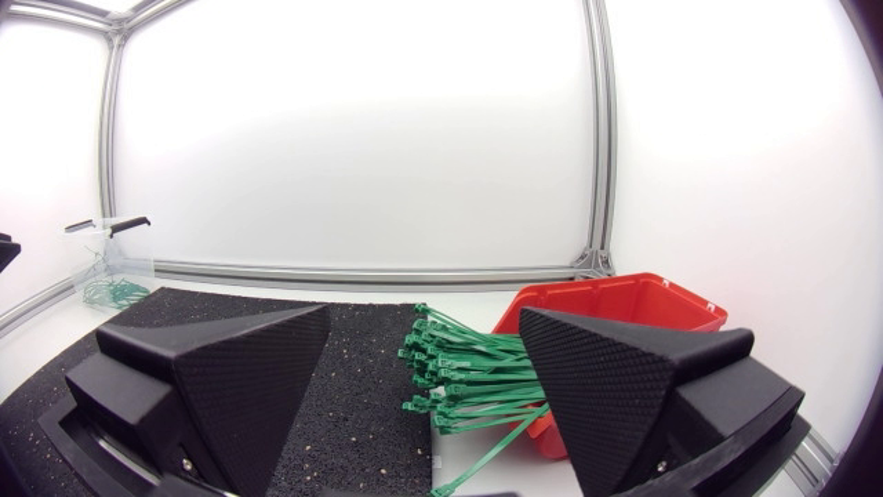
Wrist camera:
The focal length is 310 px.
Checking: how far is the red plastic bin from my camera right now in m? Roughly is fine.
Approximately 0.33 m
